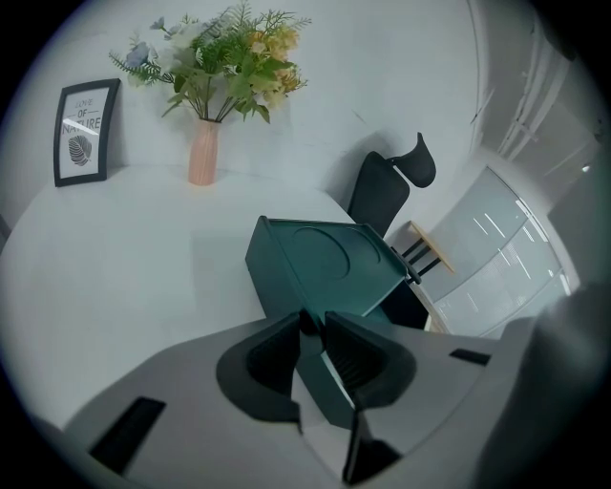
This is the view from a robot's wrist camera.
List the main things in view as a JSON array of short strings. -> ["vase", "flowers", "framed picture", "white table", "dark green box", "black chair", "gripper"]
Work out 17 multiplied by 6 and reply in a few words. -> It is 102
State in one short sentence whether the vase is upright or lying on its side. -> The vase is standing upright.
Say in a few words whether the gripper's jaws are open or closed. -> Closed, or nearly so
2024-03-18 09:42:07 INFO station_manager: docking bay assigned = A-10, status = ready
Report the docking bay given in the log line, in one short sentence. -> The assigned docking bay is A-10.
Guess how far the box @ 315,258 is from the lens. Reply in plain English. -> 15.9 cm.
